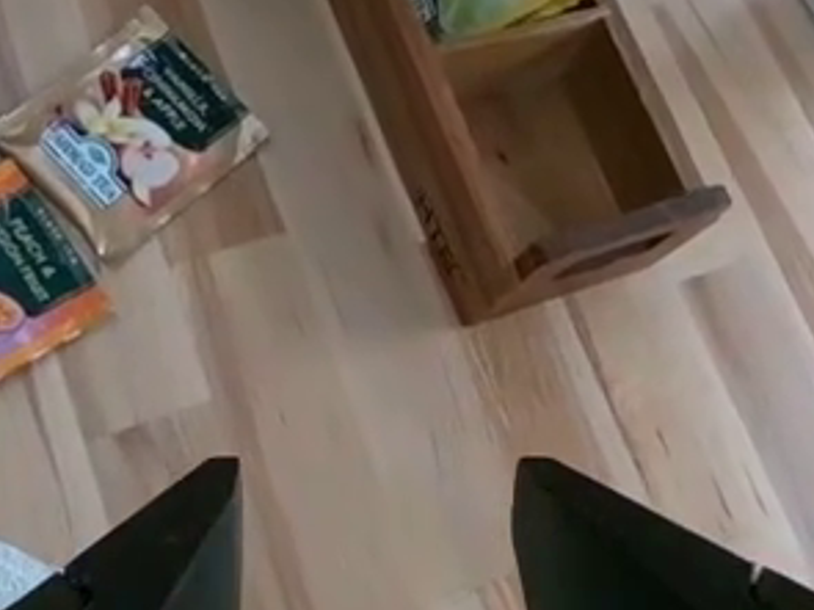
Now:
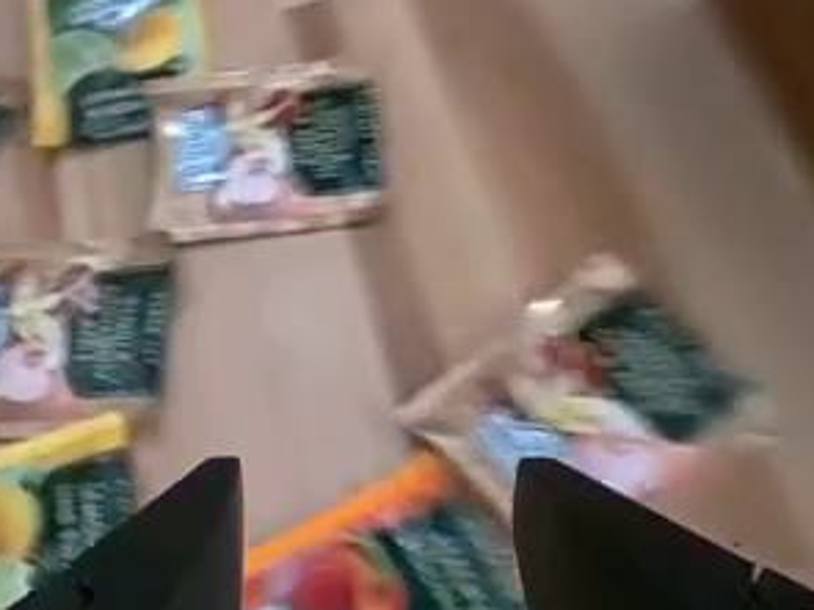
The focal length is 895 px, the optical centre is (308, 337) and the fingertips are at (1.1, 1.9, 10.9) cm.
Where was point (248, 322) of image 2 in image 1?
out of view
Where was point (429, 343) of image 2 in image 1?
[12, 78]
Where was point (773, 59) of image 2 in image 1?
out of view
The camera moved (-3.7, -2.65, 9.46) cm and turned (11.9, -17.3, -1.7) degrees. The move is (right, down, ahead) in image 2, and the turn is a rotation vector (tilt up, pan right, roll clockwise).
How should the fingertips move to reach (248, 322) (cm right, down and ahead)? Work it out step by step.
Same point in image 1: out of view, so can't triangulate
Depth by eye: about 26.4 cm
Right of the camera = (x - centre x) * depth / focal length = (248 - 308) * 26.4 / 895 = -1.8 cm
Down from the camera = (y - centre y) * depth / focal length = (322 - 337) * 26.4 / 895 = -0.4 cm
From the fingertips = (right, down, depth) - fingertips = (-1.8, -0.4, 26.4) - (1.1, 1.9, 10.9) = (-2.9, -2.3, 15.5) cm
Would closing now pinch that exact spot? no
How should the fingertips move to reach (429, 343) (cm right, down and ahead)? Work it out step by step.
Same point in image 1: (12, 78)
Lens distortion: small
Corrected for the turn = (12, 78) rotated by (-11.9, 17.3, 1.7) degrees = (303, 275)
Disparity in x = 303 - 429 = -126 px
Pixels from centre = 303 - 308 = -5 px
Depth = (focal length * move right - pixels from centre * move ahead) / disparity = (895 * (-3.7) - (-5) * 9.46) / (-126) = (-3311.5 - (-47.3)) / (-126) = -3264.2 / (-126) = 25.9 cm
Right of the camera = (x - centre x) * depth / focal length = (429 - 308) * 25.9 / 895 = 3.5 cm
Down from the camera = (y - centre y) * depth / focal length = (343 - 337) * 25.9 / 895 = 0.2 cm
From the fingertips = (right, down, depth) - fingertips = (3.5, 0.2, 25.9) - (1.1, 1.9, 10.9) = (2.4, -1.7, 15.0) cm
Would closing now pinch that exact spot? no
